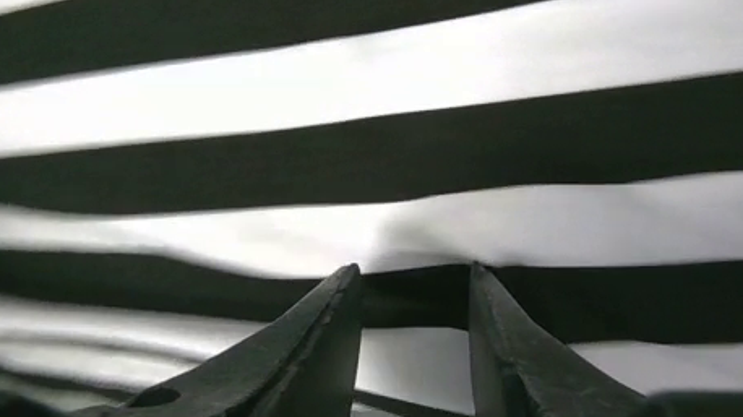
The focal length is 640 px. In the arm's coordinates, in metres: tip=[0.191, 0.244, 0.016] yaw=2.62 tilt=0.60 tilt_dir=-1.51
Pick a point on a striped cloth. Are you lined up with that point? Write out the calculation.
Striped cloth: pixel (615, 60)
Going straight down, the gripper lands at: (426, 269)
Gap right in the image ≈ 0.040 m
Gap up in the image ≈ 0.052 m
Image right, in the arm's axes = (cos(yaw), sin(yaw)) = (cos(2.62), sin(2.62)) = (-0.867, 0.498)
Image up, in the arm's axes = (-sin(yaw), cos(yaw)) = (-0.498, -0.867)
Move = gap right * image right + gap up * image up = 0.040 * (-0.867, 0.498) + 0.052 * (-0.498, -0.867) = (-0.061, -0.025) m
Target = tip + move = (0.191, 0.244) + (-0.061, -0.025) = (0.130, 0.219) m
Distance to move = sqrt((-0.061)^2 + (-0.025)^2) = 0.066 m
Lined up (within 0.02 m)? 0.066 >= 0.02, so no
